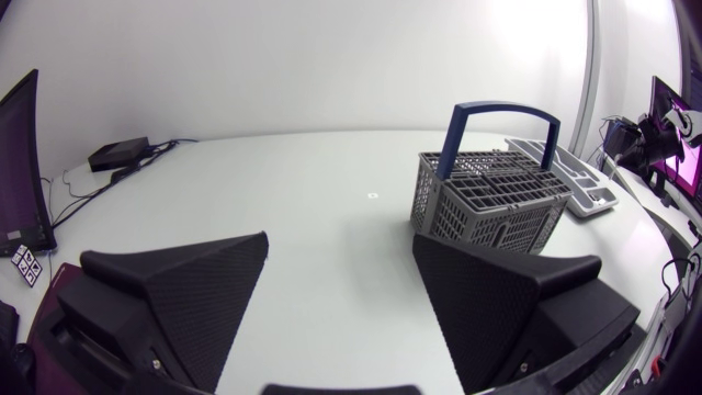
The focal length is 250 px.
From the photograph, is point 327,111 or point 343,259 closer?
point 343,259

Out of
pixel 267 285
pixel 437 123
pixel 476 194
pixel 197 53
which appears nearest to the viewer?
pixel 476 194

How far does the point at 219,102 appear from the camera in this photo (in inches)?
27.08

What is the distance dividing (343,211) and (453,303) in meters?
0.345

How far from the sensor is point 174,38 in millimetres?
549

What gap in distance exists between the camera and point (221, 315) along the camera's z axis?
0.066m

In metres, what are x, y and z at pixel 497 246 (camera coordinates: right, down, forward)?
(0.190, 0.082, 0.251)

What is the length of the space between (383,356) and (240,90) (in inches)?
29.25

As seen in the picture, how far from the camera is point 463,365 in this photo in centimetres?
6.1

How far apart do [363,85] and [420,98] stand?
203 millimetres

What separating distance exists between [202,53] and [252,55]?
0.164m

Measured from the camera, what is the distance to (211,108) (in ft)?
2.266

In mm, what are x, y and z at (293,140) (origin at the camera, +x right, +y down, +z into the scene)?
(-136, -110, 704)

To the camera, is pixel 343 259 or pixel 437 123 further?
pixel 437 123

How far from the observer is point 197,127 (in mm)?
714

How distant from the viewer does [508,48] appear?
70.0 centimetres

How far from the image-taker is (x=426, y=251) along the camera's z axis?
0.345 feet
